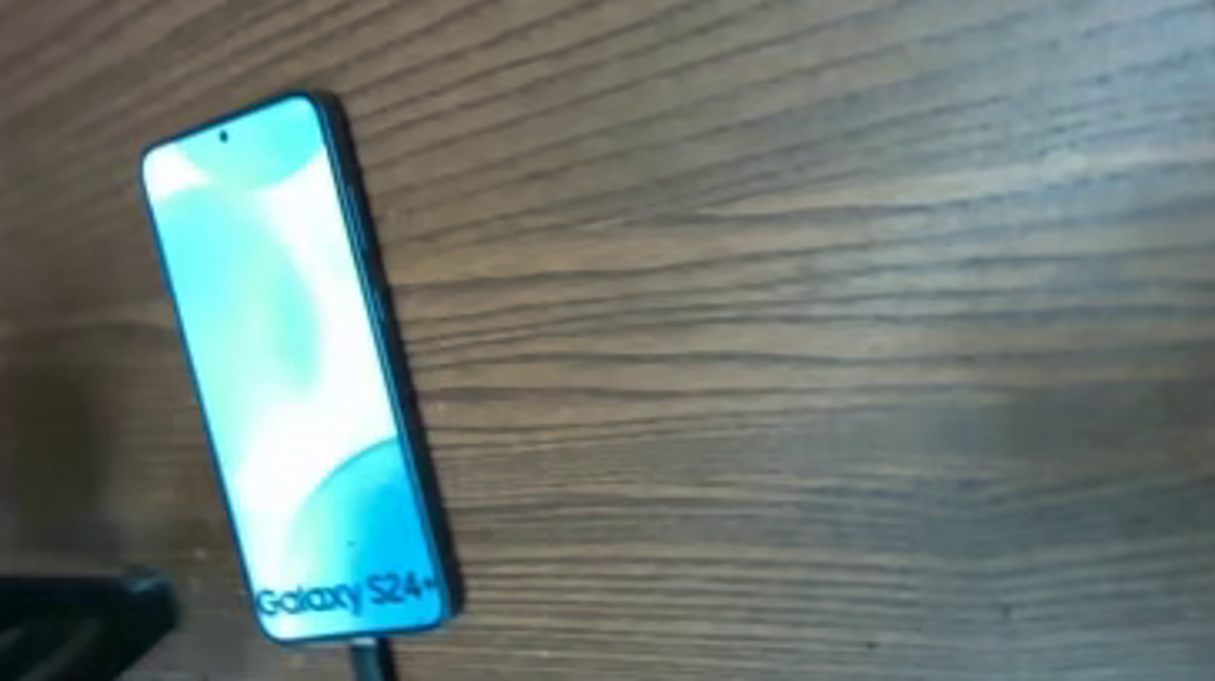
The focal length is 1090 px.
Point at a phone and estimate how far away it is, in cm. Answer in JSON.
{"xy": [252, 191], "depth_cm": 31.7}
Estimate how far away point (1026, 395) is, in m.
0.254
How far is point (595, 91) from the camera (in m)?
0.282
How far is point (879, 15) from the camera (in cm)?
25.3
